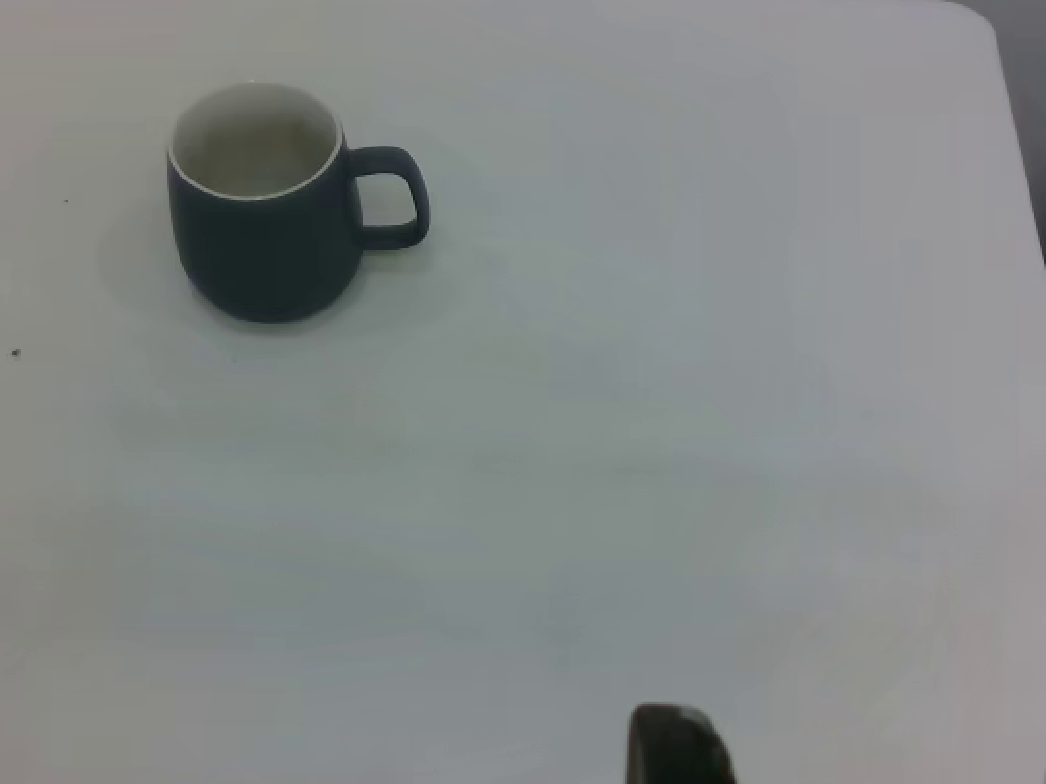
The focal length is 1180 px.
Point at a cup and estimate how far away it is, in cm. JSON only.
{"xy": [272, 233], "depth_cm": 54.2}
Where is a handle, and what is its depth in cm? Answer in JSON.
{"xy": [379, 160], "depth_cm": 58.2}
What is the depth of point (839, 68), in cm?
68.9
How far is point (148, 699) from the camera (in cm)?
49.2
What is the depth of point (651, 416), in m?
0.564
